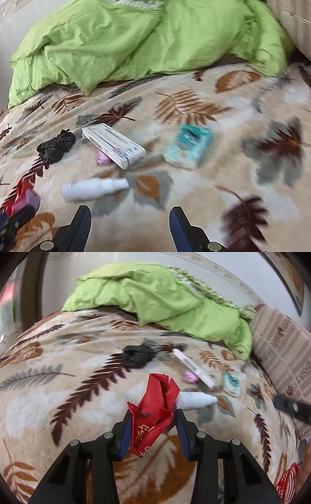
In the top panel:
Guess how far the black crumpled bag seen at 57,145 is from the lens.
It's about 31.7 centimeters away.
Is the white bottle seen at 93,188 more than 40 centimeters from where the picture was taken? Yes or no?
no
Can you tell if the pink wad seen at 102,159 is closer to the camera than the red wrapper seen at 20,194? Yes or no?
no
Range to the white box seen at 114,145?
Roughly 28.5 centimeters.
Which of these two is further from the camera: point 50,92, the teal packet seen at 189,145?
Farther: point 50,92
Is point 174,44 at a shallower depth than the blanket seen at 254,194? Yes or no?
no
